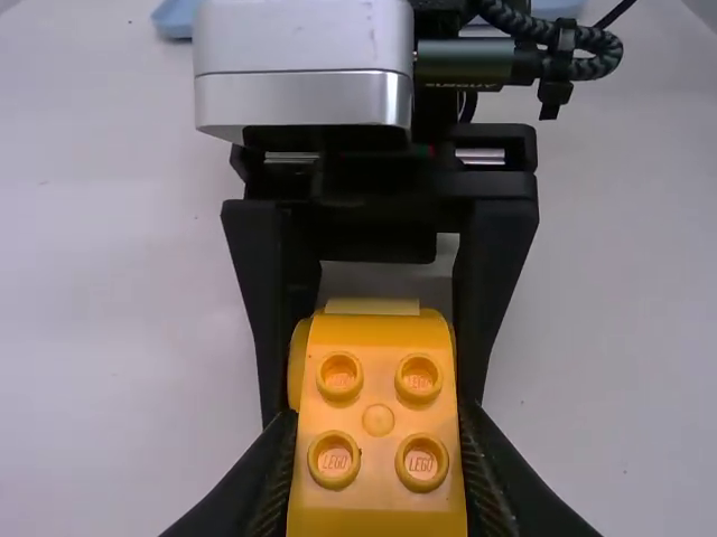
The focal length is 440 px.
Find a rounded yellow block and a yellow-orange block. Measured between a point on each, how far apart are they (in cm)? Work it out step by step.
Rounded yellow block: at (380, 420), depth ~ 8.8 cm
Yellow-orange block: at (378, 492), depth ~ 8.1 cm
Gap in the image plane ~ 1.1 cm
Depth gap = 8.8 - 8.1 = 0.7 cm
Straight-line distance = sqrt(gap in the image plane**2 + depth gap**2) = sqrt(1.1**2 + 0.7**2) = 1.3 cm
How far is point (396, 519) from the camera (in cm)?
7.8
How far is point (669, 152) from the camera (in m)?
0.25
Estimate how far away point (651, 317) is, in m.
0.18
